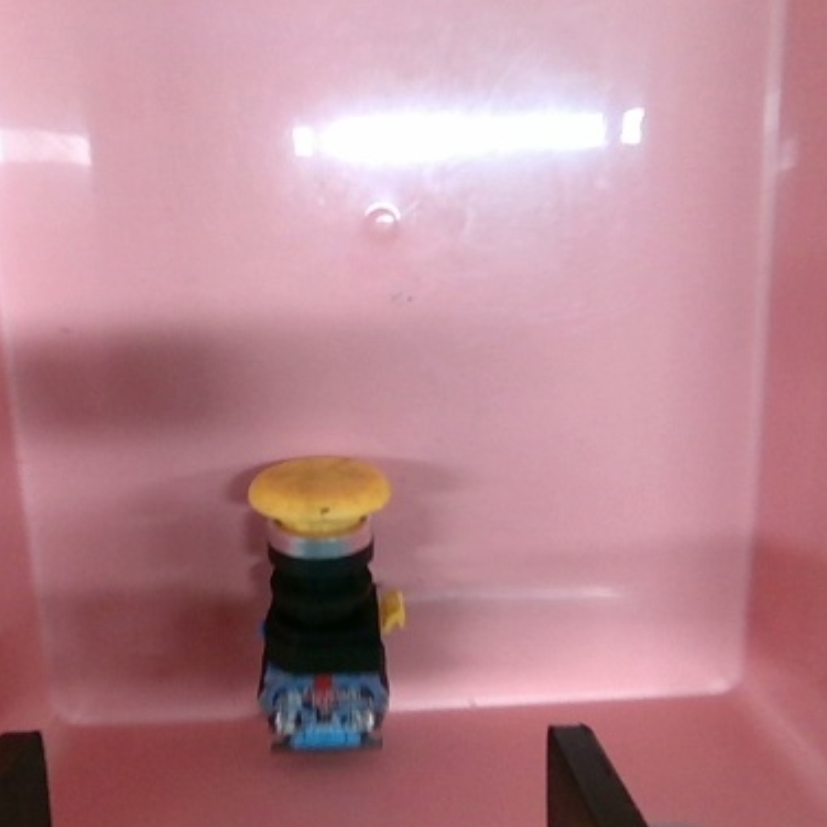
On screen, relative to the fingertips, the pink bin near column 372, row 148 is higher.
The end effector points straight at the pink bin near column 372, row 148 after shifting 16 mm to the right and 129 mm up.
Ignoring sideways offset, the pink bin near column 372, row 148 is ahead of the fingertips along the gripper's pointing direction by 81 mm.
